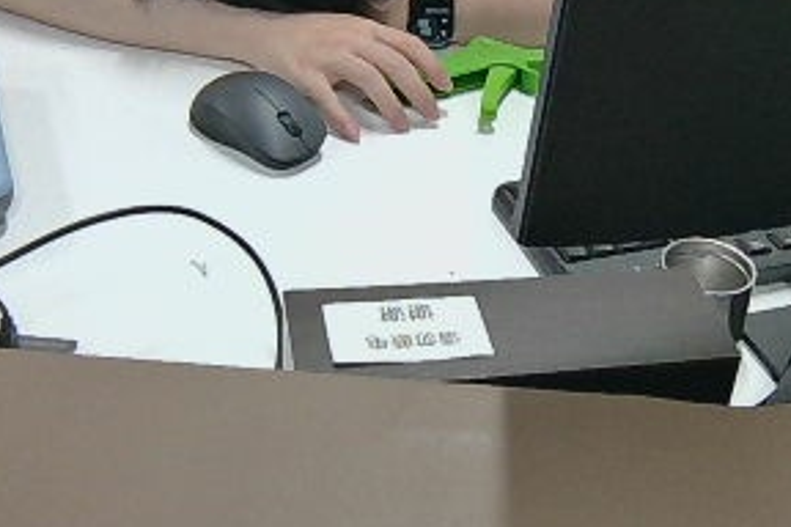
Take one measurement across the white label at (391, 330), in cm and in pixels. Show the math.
Actual size ≈ 7.9 cm
Endpoints: (329, 334), (485, 326)
Size in the image = sqrt((485 - 329)^2 + (334 - 326)^2) = 156 px
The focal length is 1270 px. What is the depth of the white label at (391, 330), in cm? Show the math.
Depth = focal length * actual size / size in the image = 1270 * 7.9 / 156 = 64.3 cm
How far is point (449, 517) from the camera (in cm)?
49.0
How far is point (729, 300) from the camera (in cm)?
72.8
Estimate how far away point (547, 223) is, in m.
0.590
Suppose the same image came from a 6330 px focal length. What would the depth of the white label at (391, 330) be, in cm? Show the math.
Depth = focal length * actual size / size in the image = 6330 * 7.9 / 156 = 320.6 cm
